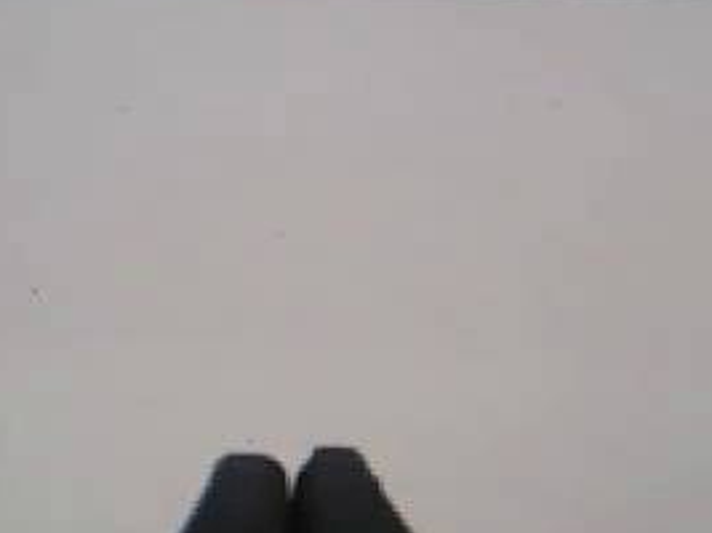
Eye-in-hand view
The range from the camera to the point at (433, 17) is 65.7 centimetres.
As far as I can tell, the point at (526, 294) is 46.0 centimetres from the camera.
The range from the camera to the point at (337, 171) is 52.7 centimetres.
The distance from the camera to the point at (500, 353) is 43.3 centimetres.
Relative to the camera, the point at (468, 433) sits at a depth of 39.9 centimetres.
The point at (302, 339) is at a depth of 43.5 centimetres.
